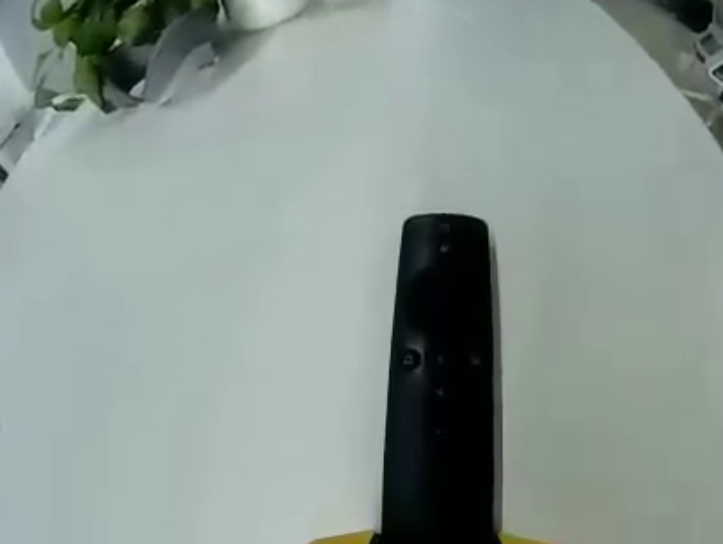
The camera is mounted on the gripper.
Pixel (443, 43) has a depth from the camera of 29.0 cm.
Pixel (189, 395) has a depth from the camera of 15.7 cm.
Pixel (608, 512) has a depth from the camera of 9.5 cm.
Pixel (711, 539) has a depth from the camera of 7.1 cm.
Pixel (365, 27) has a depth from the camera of 33.9 cm.
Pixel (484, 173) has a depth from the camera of 19.1 cm.
